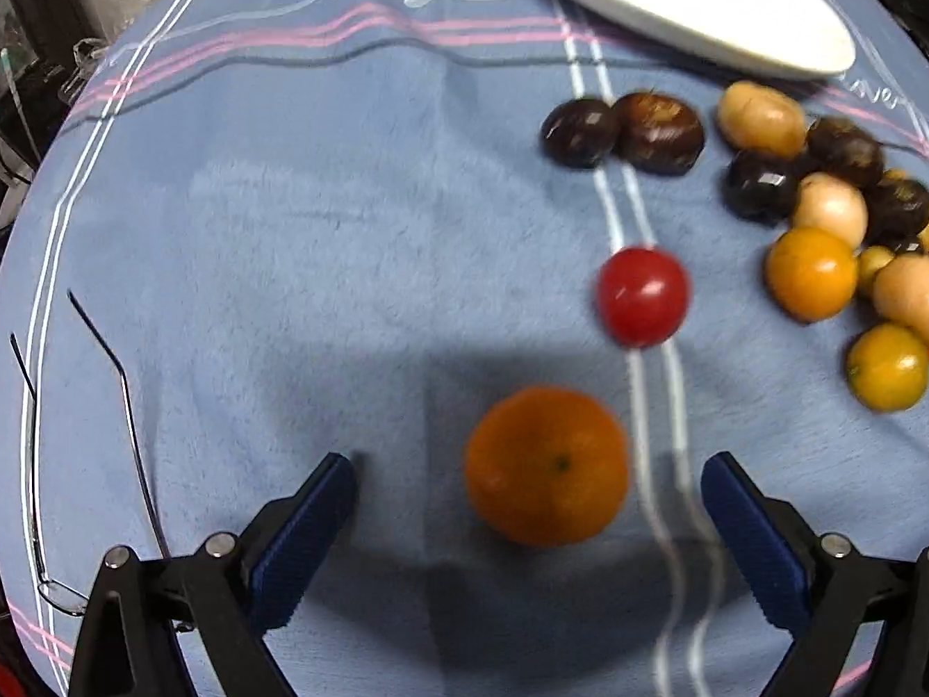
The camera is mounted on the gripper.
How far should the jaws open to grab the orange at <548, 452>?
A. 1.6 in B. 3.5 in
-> A.
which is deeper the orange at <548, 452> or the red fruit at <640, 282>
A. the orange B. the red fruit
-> B.
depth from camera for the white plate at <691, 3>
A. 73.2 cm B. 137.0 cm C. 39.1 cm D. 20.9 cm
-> D.
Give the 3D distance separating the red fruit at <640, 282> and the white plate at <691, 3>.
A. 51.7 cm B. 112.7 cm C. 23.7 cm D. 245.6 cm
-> C.
